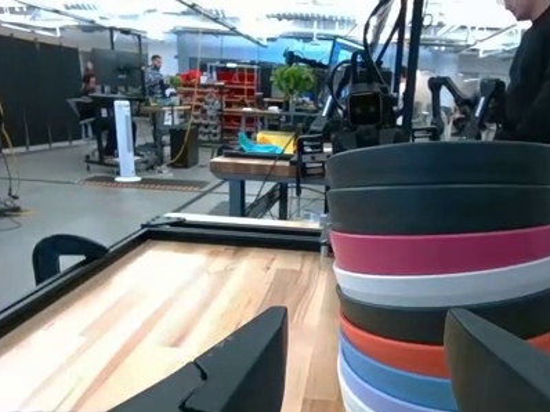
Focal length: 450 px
**Question:** Is the black bowl at pixel (430, 163) inside 20 cm of the manipulator's finger tips?
a. Yes
b. No
**Answer:** a. Yes

**Question:** Follow the gripper's pointing line: does it get within 3 cm of the white bowl at pixel (460, 289)?
a. No
b. Yes
**Answer:** a. No

**Question:** In the photo, does the red-pink bowl at pixel (460, 253) appear to the left of the hand?
a. No
b. Yes
**Answer:** a. No

